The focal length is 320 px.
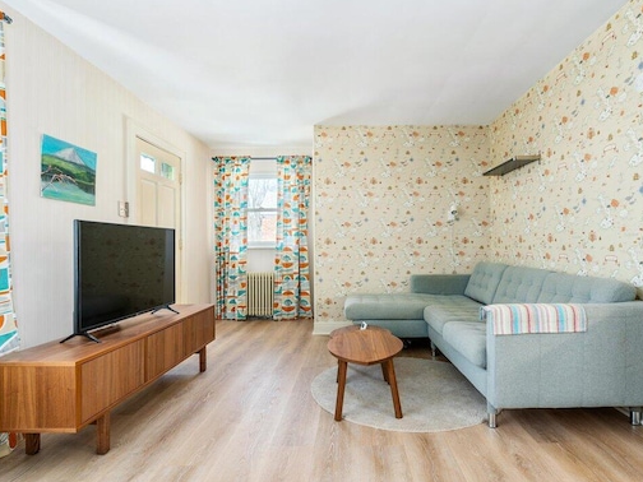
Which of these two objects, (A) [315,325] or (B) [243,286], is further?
(B) [243,286]

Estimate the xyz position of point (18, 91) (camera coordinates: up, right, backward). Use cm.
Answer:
(91, -182, -218)

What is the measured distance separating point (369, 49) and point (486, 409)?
8.63 ft

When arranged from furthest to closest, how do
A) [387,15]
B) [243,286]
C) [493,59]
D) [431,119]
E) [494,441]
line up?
[243,286]
[431,119]
[493,59]
[387,15]
[494,441]

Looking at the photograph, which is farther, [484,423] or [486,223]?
[486,223]

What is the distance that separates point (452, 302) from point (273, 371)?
1911mm

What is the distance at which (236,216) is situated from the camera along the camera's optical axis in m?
5.00

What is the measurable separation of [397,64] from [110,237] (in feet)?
7.96

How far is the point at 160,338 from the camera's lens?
2309 mm

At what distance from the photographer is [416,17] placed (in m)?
2.02

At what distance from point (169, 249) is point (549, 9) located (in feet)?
10.6

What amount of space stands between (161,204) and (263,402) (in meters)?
2.58

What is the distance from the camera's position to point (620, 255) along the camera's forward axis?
189 cm

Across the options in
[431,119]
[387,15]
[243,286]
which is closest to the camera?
[387,15]

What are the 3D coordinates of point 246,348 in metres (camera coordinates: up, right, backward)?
(-1.15, -0.77, -3.52)

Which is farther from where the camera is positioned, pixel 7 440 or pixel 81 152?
pixel 81 152

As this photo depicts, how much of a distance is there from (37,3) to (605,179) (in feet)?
12.2

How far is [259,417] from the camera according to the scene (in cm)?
207

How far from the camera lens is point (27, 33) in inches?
88.3

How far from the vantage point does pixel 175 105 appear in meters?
3.51

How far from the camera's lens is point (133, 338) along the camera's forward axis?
6.72ft

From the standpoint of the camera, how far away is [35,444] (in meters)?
1.85

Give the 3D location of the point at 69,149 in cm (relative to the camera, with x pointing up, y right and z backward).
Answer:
(65, -179, -253)
